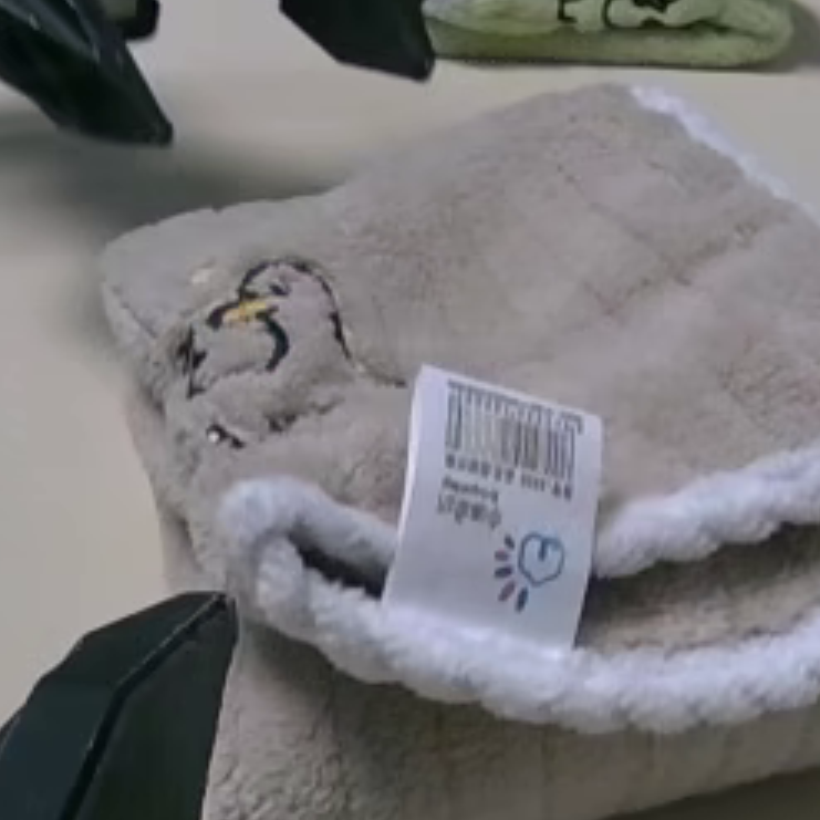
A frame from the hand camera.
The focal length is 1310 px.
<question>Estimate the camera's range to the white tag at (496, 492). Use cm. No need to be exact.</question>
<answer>16 cm from the camera.</answer>
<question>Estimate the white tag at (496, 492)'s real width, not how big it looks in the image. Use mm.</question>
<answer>The white tag at (496, 492): about 24 mm.</answer>
